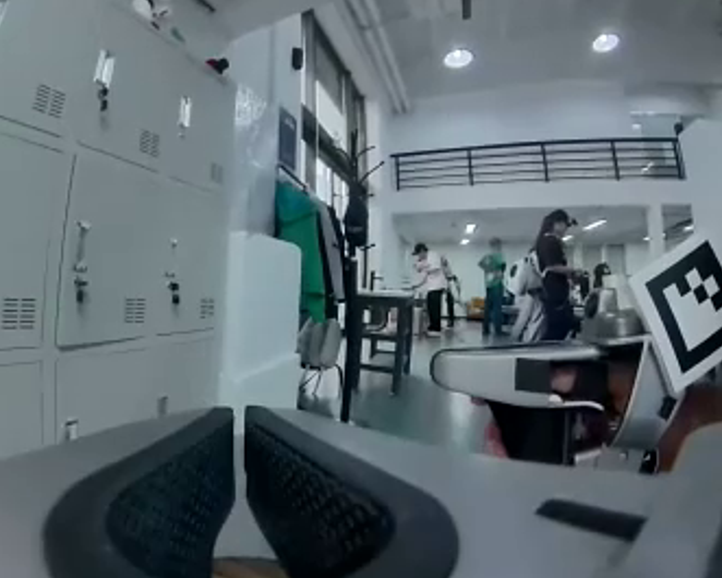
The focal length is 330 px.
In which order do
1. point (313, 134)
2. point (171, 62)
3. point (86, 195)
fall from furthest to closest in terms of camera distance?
point (313, 134) > point (171, 62) > point (86, 195)

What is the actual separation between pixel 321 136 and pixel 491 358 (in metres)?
4.158

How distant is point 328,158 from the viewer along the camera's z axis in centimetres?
408.0

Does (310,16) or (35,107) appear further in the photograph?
(310,16)

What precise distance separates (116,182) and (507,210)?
619.0cm

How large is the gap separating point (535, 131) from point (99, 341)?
7024 millimetres

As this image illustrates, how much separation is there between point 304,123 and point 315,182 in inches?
27.04

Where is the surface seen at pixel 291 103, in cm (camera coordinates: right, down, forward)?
(-50.9, -157.5, 251.1)

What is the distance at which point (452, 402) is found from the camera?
8.496 feet

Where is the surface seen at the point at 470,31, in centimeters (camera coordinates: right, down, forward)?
(209.0, -403.4, 470.8)

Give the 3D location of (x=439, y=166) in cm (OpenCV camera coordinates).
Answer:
(149.3, -214.6, 597.3)

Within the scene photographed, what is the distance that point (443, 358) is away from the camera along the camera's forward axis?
232 millimetres

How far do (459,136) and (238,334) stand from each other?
19.757ft

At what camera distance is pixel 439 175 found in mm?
6006

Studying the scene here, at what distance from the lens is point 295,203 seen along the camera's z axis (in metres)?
1.895

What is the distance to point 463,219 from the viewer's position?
5.934 metres

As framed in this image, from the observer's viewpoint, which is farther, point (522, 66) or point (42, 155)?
point (522, 66)

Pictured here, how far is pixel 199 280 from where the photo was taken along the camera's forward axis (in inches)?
36.87

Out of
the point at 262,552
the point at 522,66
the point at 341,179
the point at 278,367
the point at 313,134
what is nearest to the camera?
the point at 262,552

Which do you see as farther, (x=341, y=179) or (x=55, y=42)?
(x=341, y=179)

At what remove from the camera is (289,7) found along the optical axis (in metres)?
1.497

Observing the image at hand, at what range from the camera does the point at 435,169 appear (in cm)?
597.8

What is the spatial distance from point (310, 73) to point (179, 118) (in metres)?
3.583
